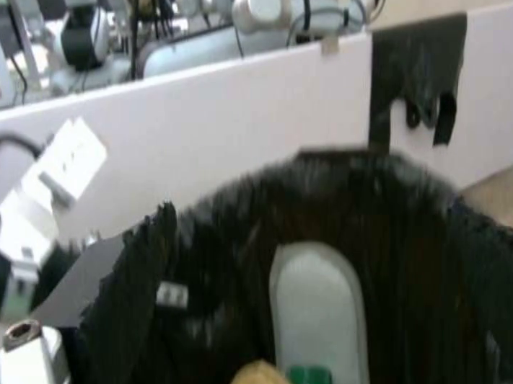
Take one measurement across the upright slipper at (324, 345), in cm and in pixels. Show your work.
Actual span ≈ 7.7 cm
Opposite edges: (275, 350), (366, 341)
Apparent span = √((366 − 275)² + (350 − 341)²) = 91 px
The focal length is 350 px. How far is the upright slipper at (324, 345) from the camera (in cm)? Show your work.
Depth = focal length × actual span ÷ apparent span = 350 × 7.7 ÷ 91 = 29.6 cm
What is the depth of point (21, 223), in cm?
20.1
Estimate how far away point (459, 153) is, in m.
1.00
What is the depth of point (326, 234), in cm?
26.4
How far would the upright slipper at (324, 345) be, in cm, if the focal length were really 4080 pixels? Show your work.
Depth = focal length × actual span ÷ apparent span = 4080 × 7.7 ÷ 91 = 345.2 cm
